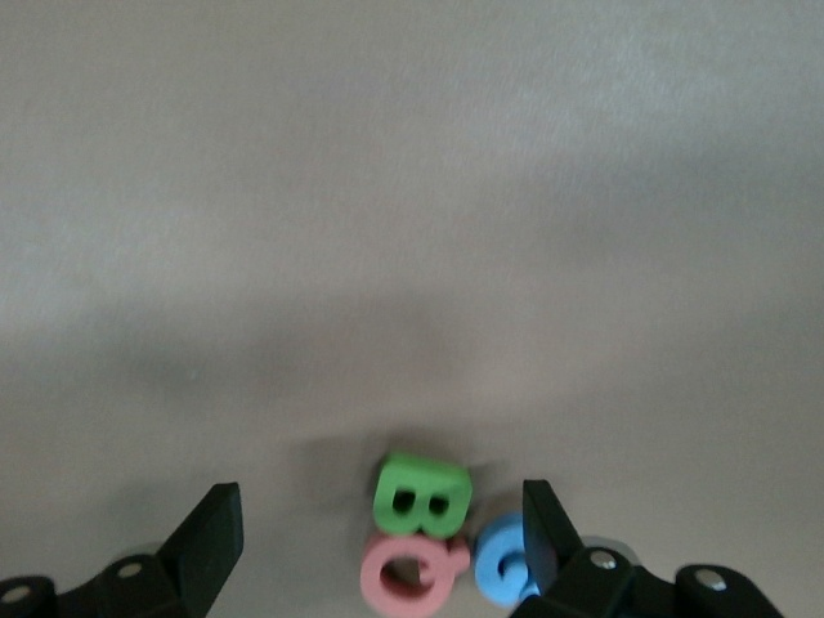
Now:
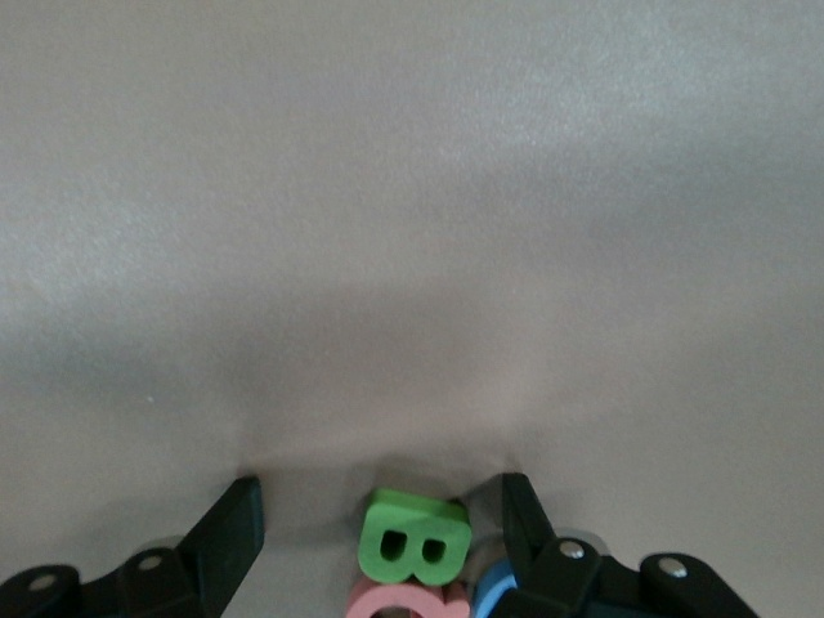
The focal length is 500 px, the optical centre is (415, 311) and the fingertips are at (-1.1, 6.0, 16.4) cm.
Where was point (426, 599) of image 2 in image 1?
[433, 551]
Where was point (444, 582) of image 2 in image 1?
[448, 534]
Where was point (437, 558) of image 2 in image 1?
[442, 512]
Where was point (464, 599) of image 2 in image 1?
[465, 550]
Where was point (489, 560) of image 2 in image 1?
[489, 516]
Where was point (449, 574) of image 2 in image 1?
[453, 527]
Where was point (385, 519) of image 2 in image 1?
[396, 479]
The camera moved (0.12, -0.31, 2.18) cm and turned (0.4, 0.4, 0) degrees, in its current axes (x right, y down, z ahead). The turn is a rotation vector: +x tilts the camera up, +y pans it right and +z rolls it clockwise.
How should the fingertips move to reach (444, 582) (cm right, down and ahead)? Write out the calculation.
Same point in image 1: (448, 534)
Lens distortion: small
Corrected for the turn = (448, 534) rotated by (-0.4, -0.4, 0) degrees = (445, 538)
Parallax in y = 538 - 582 = -44 px
Pixels from centre = 538 - 311 = 227 px
Depth = (focal length * move down - pixels from centre * move ahead) / parallax = (500 * (-0.31) - 227 * 2.18) / (-44) = (-155 - 494.86) / (-44) = -649.86 / (-44) = 14.8 cm
Right of the camera = (x - centre x) * depth / focal length = (444 - 415) * 14.8 / 500 = 0.9 cm
Down from the camera = (y - centre y) * depth / focal length = (582 - 311) * 14.8 / 500 = 8.0 cm
Offset = (right, down, depth) - fingertips = (0.9, 8.0, 14.8) - (-1.1, 6.0, 16.4) = (2.0, 2.0, -1.6) cm
Would the fingertips close on that exact spot? no
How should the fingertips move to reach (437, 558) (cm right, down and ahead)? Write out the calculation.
Same point in image 1: (442, 512)
Lens distortion: small
Corrected for the turn = (442, 512) rotated by (-0.4, -0.4, 0) degrees = (439, 516)
Parallax in y = 516 - 558 = -42 px
Pixels from centre = 516 - 311 = 205 px
Depth = (focal length * move down - pixels from centre * move ahead) / parallax = (500 * (-0.31) - 205 * 2.18) / (-42) = (-155 - 446.9) / (-42) = -601.9 / (-42) = 14.3 cm
Right of the camera = (x - centre x) * depth / focal length = (437 - 415) * 14.3 / 500 = 0.6 cm
Down from the camera = (y - centre y) * depth / focal length = (558 - 311) * 14.3 / 500 = 7.1 cm
Offset = (right, down, depth) - fingertips = (0.6, 7.1, 14.3) - (-1.1, 6.0, 16.4) = (1.7, 1.1, -2.1) cm
Would the fingertips close on that exact spot? yes
